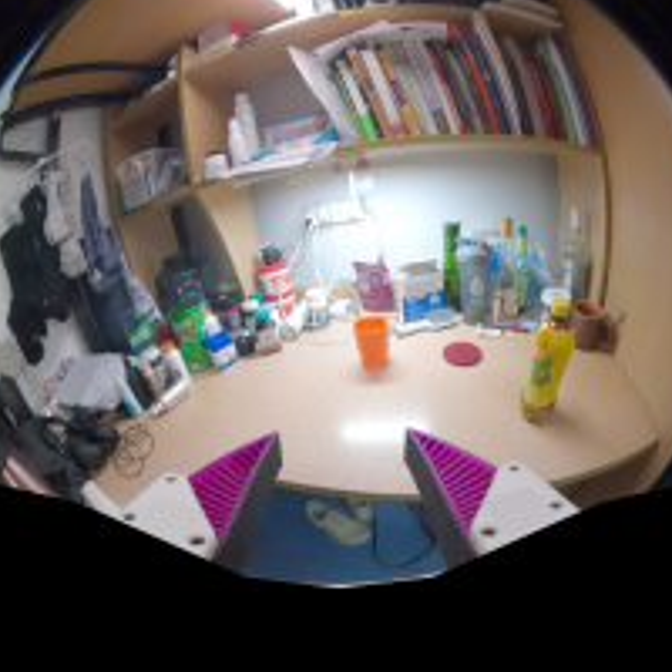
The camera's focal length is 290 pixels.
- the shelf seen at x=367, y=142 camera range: 47.7 centimetres.
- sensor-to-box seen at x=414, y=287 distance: 75.0 centimetres.
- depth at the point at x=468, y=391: 51.4 centimetres.
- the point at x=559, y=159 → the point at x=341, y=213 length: 75.0 centimetres.
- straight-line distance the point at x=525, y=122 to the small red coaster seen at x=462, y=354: 55.2 centimetres.
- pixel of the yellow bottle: x=549, y=364
